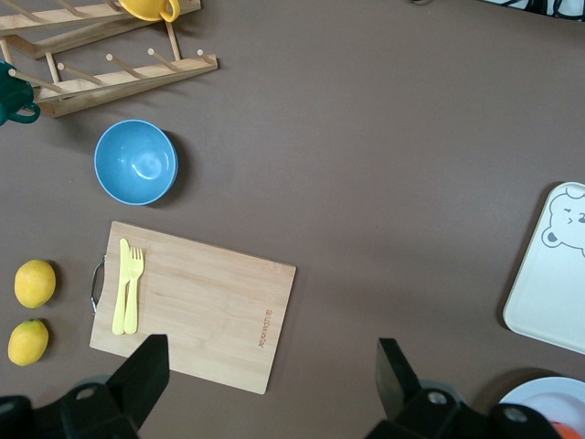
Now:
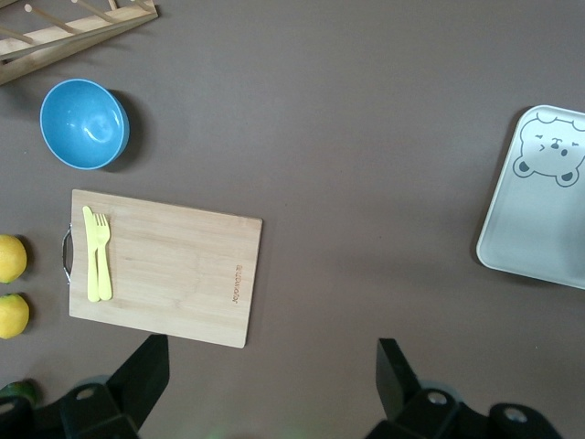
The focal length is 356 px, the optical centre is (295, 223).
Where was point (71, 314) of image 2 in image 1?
[92, 345]
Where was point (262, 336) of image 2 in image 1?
[284, 383]
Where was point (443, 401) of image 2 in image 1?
on the gripper
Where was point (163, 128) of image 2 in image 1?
[208, 170]
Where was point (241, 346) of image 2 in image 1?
[262, 392]
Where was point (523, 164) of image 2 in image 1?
[551, 234]
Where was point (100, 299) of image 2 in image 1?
[124, 332]
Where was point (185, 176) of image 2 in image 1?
[224, 218]
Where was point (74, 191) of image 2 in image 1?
[114, 223]
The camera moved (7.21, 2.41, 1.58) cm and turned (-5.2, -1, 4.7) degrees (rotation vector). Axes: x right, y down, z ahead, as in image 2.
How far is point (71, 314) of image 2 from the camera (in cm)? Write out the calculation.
In image 1: (92, 345)
Lens distortion: small
Corrected for the turn = (92, 345) rotated by (5.2, 1, -4.7) degrees = (115, 324)
Disparity in x = 115 - 71 = 44 px
Pixels from centre = 115 - 295 = -180 px
Depth = (focal length · move right - pixels from centre · move ahead) / disparity = (356 · 7.21 - (-180) · 1.58) / 44 = (2566.76 - (-284.4)) / 44 = 2851.16 / 44 = 64.8 cm
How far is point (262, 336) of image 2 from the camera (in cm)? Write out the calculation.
In image 1: (284, 383)
Lens distortion: small
Corrected for the turn = (284, 383) rotated by (5.2, 1, -4.7) degrees = (302, 346)
Disparity in x = 302 - 262 = 40 px
Pixels from centre = 302 - 295 = 7 px
Depth = (focal length · move right - pixels from centre · move ahead) / disparity = (356 · 7.21 - 7 · 1.58) / 40 = (2566.76 - 11.06) / 40 = 2555.7 / 40 = 63.9 cm
